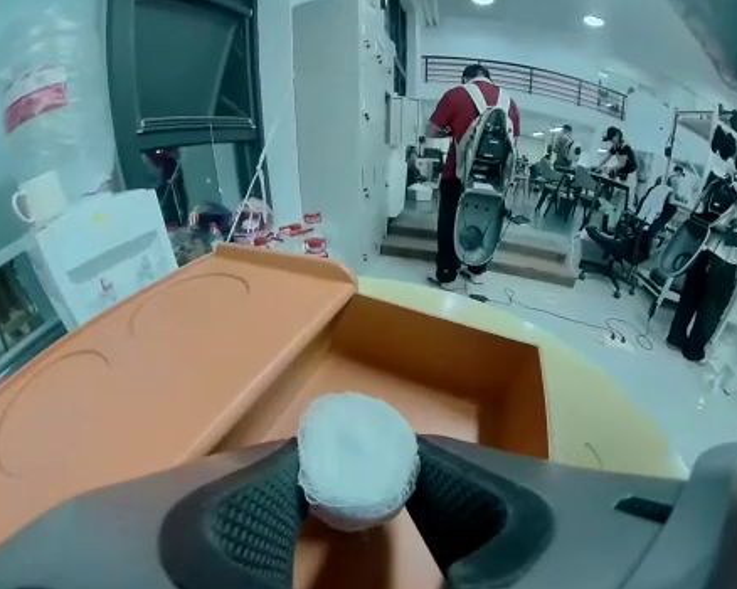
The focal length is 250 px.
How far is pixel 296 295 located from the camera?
5.97 inches

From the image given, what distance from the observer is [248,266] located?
18.1 cm

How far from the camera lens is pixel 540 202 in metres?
3.65

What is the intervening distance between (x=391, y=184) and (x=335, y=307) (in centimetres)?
231.6

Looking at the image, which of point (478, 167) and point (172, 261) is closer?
point (172, 261)

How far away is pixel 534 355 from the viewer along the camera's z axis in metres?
0.13

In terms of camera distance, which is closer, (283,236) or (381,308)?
(381,308)

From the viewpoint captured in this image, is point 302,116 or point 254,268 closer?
point 254,268

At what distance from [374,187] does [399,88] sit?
5.45 m

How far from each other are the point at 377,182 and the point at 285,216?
0.71 meters

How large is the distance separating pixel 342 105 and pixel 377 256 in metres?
1.16

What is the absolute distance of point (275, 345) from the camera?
0.374 feet

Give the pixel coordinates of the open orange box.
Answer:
(488, 384)

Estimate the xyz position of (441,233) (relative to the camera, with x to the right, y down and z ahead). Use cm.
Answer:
(47.9, -40.4, 164.1)

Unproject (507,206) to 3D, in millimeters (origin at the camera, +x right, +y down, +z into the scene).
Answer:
(809, -522, 1381)

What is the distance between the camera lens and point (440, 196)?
1562mm

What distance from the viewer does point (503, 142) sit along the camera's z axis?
3.809ft

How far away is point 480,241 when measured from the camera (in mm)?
1499
